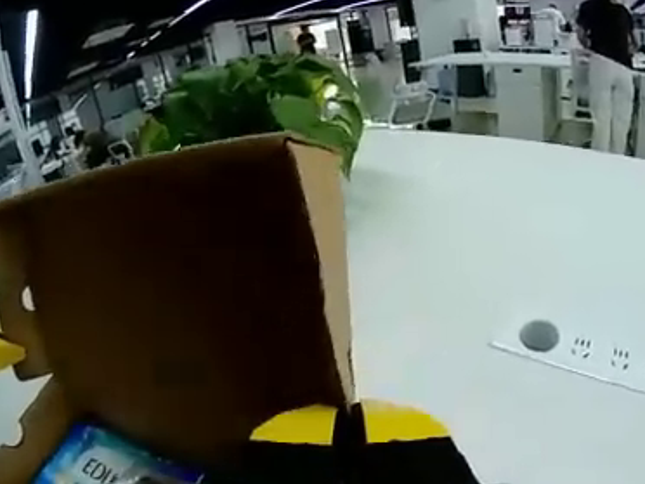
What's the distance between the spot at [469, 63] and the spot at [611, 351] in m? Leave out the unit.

3.09

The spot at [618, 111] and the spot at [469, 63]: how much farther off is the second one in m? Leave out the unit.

1.03

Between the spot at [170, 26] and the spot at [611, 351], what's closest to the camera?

spot at [611, 351]

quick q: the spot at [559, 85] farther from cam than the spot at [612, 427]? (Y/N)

Y

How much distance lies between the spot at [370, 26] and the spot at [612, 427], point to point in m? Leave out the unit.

6.07

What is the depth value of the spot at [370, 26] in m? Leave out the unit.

5.07

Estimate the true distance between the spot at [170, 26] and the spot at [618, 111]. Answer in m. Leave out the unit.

6.31

